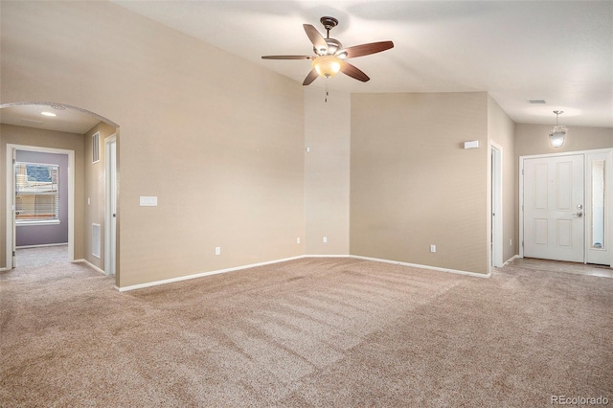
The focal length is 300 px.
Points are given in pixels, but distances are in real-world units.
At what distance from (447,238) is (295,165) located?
10.3 feet

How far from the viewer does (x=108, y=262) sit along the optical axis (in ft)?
16.4

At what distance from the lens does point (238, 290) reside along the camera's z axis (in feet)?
13.3

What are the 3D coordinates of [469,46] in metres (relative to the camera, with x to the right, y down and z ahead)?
(1.89, -1.83, 3.53)

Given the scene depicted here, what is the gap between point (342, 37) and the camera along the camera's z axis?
3873mm

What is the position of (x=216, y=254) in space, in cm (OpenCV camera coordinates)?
(-146, 82, 496)

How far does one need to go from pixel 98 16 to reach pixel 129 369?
396 cm

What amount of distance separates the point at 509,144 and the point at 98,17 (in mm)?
7165

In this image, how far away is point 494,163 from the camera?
5.62 meters

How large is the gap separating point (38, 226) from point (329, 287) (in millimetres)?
8564

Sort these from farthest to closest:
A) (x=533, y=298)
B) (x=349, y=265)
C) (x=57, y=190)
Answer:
(x=57, y=190), (x=349, y=265), (x=533, y=298)

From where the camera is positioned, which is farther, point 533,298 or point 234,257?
point 234,257

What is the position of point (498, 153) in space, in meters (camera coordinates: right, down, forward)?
(3.52, -0.92, 5.57)

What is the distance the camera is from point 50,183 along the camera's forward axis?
8633 millimetres

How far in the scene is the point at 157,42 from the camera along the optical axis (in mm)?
4199

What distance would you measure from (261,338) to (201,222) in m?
2.59

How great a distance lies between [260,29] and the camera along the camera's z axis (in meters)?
4.01

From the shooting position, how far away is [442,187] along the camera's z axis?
5293mm

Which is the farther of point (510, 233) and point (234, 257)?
point (510, 233)

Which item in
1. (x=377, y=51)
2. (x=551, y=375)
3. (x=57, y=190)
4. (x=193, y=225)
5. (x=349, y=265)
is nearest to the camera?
(x=551, y=375)

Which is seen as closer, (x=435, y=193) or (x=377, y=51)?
(x=377, y=51)

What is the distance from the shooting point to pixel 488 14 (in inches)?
113

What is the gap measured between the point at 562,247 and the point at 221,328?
22.4 feet
